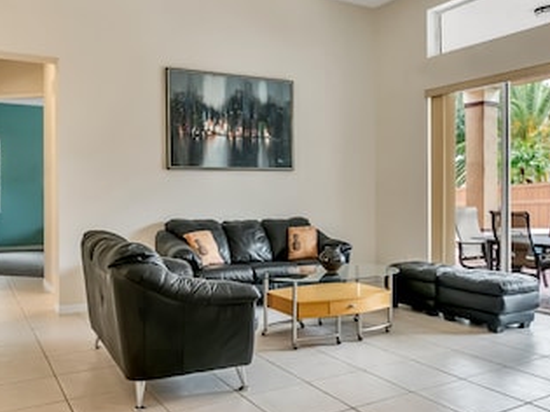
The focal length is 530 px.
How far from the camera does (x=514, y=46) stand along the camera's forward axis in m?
5.43

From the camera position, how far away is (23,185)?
10.2 m

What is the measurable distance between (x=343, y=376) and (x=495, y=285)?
183 centimetres

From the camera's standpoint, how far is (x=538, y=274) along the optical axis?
572cm

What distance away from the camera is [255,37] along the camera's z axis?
6267 millimetres

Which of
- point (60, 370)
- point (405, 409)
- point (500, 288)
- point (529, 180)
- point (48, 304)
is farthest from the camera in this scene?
point (529, 180)

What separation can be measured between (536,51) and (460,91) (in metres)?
1.01

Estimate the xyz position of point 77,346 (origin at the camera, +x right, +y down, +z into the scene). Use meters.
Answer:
(-1.54, 1.10, 4.16)

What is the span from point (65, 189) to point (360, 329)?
10.2ft

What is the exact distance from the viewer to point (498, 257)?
5990 mm

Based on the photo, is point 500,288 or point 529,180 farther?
point 529,180

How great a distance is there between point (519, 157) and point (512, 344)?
131 inches

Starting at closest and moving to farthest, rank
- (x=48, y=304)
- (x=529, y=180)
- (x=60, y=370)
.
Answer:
(x=60, y=370) < (x=48, y=304) < (x=529, y=180)

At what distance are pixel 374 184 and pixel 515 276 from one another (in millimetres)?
2707

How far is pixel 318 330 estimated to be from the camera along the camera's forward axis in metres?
4.65

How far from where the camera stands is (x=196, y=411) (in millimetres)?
2935

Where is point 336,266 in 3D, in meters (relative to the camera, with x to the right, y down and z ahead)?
(0.54, 0.53, 4.71)

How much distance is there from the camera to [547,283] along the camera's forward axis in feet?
21.4

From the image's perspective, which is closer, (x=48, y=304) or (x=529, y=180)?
(x=48, y=304)

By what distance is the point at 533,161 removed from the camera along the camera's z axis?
22.3 ft

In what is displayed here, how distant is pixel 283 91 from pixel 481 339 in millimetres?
3596

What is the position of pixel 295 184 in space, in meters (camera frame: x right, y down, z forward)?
(0.26, -0.27, 6.59)
